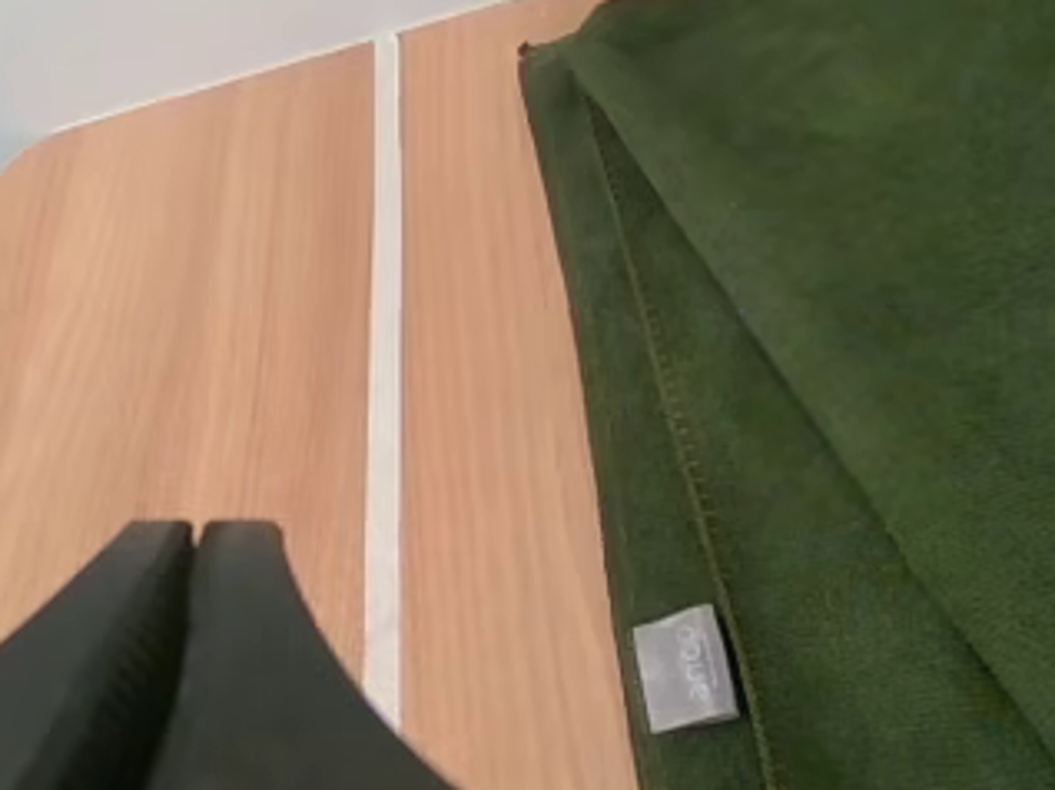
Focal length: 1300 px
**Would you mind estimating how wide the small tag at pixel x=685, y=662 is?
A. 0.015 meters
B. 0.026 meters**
B.

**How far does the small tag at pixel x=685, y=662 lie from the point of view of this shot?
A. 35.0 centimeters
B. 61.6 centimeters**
A.

